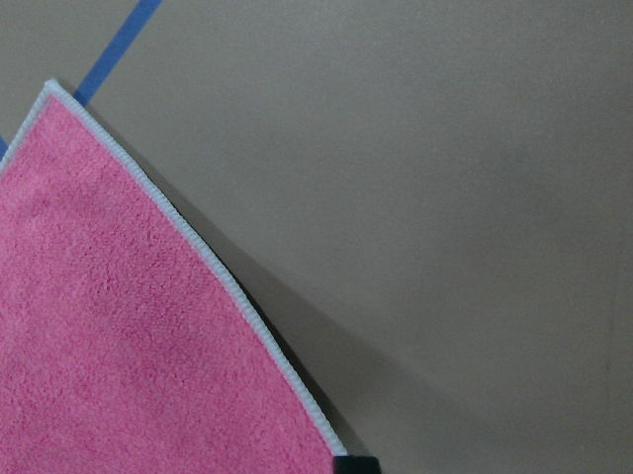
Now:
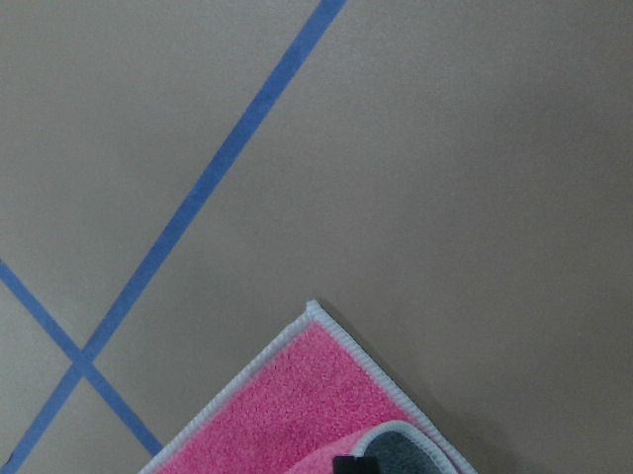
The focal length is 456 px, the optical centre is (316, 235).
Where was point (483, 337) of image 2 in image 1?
[447, 145]
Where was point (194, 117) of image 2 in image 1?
out of view
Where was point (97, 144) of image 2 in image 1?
out of view
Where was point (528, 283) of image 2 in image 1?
[505, 83]
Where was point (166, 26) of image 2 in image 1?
out of view
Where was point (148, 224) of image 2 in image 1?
[105, 24]
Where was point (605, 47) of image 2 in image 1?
out of view
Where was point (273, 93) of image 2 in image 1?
out of view
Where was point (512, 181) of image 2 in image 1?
out of view
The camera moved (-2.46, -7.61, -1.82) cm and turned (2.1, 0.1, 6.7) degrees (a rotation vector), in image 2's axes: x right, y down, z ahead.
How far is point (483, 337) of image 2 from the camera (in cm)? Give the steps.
In image 1: (447, 145)
Lens distortion: small
With the camera's turn undone = (447, 145) rotated by (-2.1, -0.1, -6.7) degrees = (435, 148)
Parallax in y = 148 - 337 = -189 px
Pixels from centre = 148 - 235 = -87 px
Depth = (focal length * move down - pixels from centre * move ahead) / parallax = (456 * (-7.61) - (-87) * (-1.82)) / (-189) = (-3470.16 - 158.34) / (-189) = -3628.5 / (-189) = 19.2 cm
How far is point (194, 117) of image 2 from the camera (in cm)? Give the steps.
In image 1: out of view, so can't triangulate
Estimated depth ~ 23.0 cm
